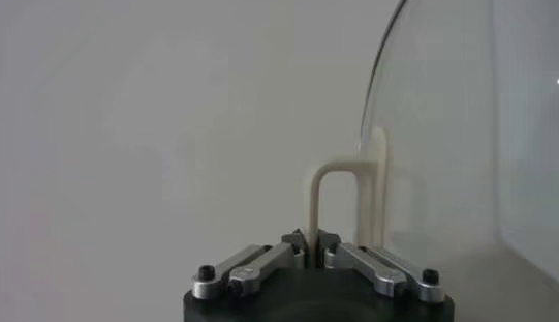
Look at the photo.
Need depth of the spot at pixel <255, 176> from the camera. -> Approximately 61.0 cm
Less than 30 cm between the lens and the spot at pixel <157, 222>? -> No
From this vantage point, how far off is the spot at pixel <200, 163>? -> Approximately 61.8 cm
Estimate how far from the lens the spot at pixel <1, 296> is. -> Approximately 67.7 cm
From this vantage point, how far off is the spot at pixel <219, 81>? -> Approximately 59.3 cm
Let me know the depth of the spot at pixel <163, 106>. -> Approximately 60.7 cm
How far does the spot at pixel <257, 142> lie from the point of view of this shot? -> Approximately 60.2 cm
